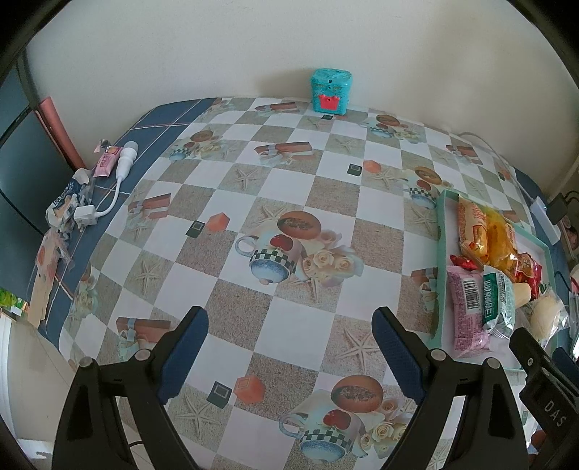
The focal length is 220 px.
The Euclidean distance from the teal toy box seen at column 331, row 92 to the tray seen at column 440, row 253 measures 35.0 cm.
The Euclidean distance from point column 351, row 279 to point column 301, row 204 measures 11.7 cm.
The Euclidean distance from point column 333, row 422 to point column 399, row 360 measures 14.6 cm.
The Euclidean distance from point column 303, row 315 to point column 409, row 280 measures 12.7 cm.
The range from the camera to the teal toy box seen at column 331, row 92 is 35.2 cm.
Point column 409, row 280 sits 22.6 cm from the camera.
